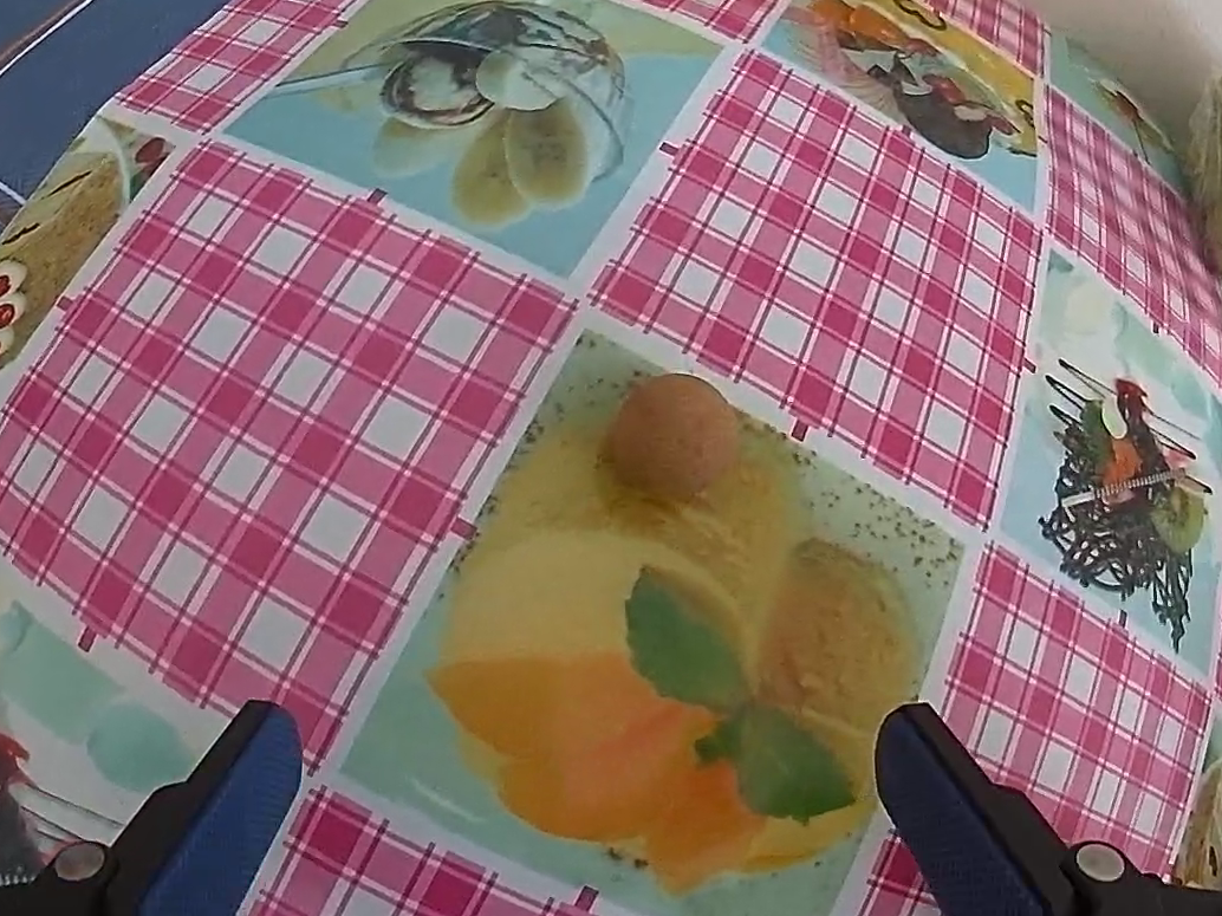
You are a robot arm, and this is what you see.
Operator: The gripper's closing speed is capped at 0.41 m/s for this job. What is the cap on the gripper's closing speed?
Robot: The closing speed is capped at 0.41 m/s.
Operator: Would a 4 centimeters slot accommodate the small brown round fruit at pixel [674, 435] widthwise? Yes or no?
Robot: Yes
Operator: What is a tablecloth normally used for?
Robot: Covering and protecting a table
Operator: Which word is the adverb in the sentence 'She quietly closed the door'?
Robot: The adverb is 'quietly'.
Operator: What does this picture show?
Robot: It shows a gripper over a food-print, pink-checked tablecloth with a round brownish object lying on it.
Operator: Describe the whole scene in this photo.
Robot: A small, round, brownish object rests on a tablecloth patterned with pink and white checks and printed pictures of food. The two dark jaws of a gripper, with blue inner surfaces, reach in from the bottom corners. A dark blue surface shows at the top left.
